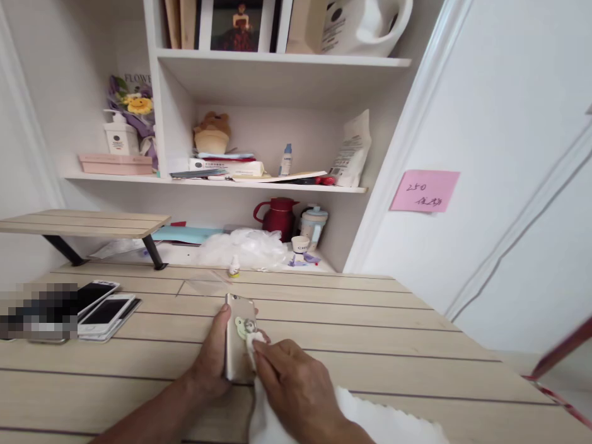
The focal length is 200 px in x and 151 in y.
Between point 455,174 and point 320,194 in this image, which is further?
point 320,194

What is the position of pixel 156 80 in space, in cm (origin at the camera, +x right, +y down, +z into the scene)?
(-30.2, -41.5, 36.7)

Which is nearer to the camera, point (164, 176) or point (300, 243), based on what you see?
point (164, 176)

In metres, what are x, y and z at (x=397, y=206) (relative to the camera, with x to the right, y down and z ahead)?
(0.260, -0.054, 0.626)

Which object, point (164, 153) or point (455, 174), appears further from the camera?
point (455, 174)

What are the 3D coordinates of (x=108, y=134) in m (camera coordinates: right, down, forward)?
(-0.617, -0.393, 0.525)

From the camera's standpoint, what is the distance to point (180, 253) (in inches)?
25.69

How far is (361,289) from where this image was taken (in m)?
0.610

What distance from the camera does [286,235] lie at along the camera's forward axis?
0.874m

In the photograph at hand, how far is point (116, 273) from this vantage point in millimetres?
458

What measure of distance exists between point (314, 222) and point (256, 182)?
0.349 m

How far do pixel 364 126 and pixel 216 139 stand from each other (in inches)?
17.52

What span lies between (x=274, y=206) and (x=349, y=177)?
1.096ft

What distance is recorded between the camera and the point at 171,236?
2.485 feet

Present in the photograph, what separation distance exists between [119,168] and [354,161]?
663mm

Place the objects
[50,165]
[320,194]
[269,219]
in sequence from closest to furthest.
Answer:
[50,165] → [269,219] → [320,194]

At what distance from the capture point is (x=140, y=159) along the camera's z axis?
1.820 feet

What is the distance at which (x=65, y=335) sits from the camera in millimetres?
270

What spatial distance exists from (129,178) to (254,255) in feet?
1.686

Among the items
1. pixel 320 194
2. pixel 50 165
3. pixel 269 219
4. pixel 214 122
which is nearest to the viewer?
pixel 50 165

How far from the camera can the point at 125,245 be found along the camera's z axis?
0.607 meters

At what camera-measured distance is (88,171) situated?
0.458 metres

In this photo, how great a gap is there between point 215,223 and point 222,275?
1.507ft
